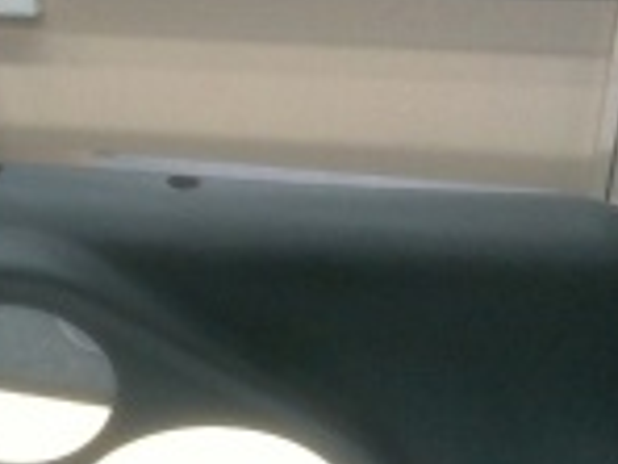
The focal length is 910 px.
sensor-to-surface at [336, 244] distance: 0.08 m
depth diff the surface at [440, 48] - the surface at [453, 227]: 1.45 m
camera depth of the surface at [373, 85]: 1.58 m
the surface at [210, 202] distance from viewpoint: 0.08 m
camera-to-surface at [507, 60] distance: 1.54 m
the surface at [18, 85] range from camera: 1.65 m
